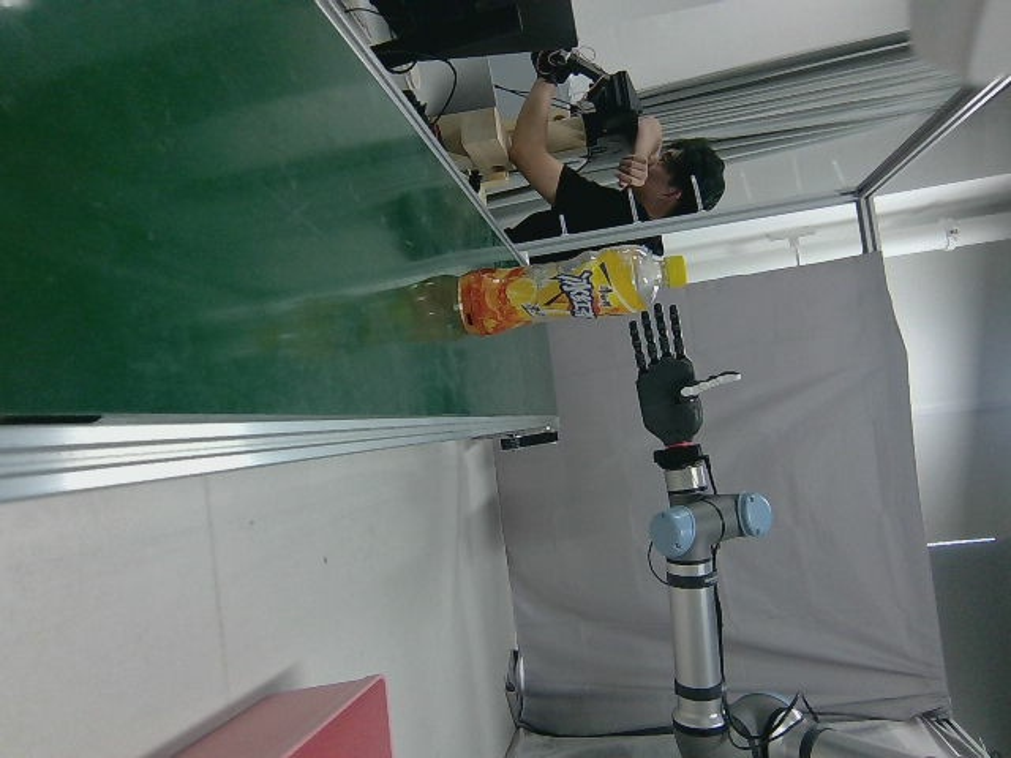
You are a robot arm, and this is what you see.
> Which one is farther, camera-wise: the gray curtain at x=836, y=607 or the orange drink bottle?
The gray curtain
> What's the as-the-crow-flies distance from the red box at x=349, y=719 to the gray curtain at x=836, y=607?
About 1280 mm
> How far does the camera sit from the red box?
About 637 mm
